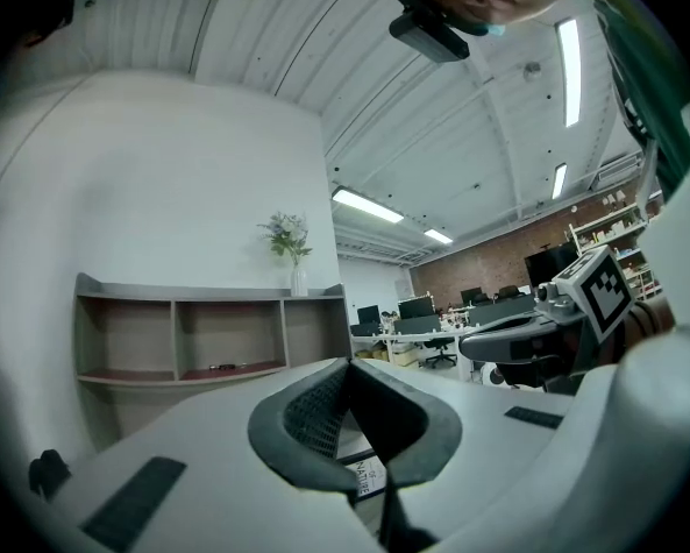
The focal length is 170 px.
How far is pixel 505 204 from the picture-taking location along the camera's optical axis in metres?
2.879

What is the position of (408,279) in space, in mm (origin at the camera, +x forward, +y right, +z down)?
(5341, 2013, 113)

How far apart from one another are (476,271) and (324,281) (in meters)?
4.925

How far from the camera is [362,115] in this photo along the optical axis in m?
1.361

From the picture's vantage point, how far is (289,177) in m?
0.891

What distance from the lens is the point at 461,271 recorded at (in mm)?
4414

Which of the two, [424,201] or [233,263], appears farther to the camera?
[424,201]

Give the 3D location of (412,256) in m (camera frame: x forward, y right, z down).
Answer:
(4.877, 1.952, -0.572)

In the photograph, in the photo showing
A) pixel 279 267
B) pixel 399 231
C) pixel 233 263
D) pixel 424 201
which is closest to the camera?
pixel 233 263

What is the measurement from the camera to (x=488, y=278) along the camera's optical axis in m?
3.892

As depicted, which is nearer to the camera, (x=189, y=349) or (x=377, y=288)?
(x=189, y=349)

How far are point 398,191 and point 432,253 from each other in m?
2.973

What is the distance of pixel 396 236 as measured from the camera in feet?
13.247

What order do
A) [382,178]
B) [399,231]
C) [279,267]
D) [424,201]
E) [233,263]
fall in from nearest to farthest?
[233,263], [279,267], [382,178], [424,201], [399,231]

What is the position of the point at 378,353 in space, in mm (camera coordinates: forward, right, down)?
(3227, 652, 1496)

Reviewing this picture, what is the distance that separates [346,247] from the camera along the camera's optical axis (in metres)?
4.054

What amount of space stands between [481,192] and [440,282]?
9.281 ft

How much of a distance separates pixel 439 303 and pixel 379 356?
2740mm

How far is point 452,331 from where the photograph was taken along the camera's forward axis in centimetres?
216.2

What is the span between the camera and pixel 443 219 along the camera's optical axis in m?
3.479

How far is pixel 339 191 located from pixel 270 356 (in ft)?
5.726

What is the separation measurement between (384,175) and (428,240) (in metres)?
2.765

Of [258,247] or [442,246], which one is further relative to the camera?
[442,246]
